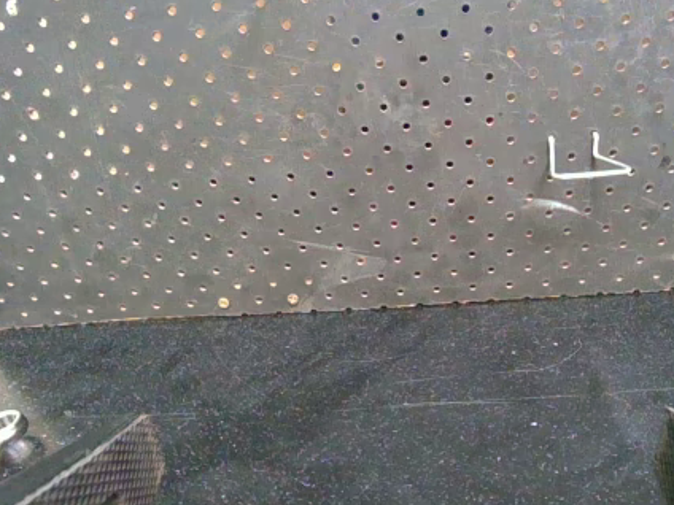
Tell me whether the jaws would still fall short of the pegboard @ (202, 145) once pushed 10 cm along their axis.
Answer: Yes
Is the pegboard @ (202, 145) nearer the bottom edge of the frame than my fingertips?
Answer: No
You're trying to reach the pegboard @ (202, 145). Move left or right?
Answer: left
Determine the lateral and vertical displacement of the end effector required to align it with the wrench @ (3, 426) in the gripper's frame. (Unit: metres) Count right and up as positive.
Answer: [-0.246, -0.158]
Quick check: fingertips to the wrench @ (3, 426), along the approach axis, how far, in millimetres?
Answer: 143
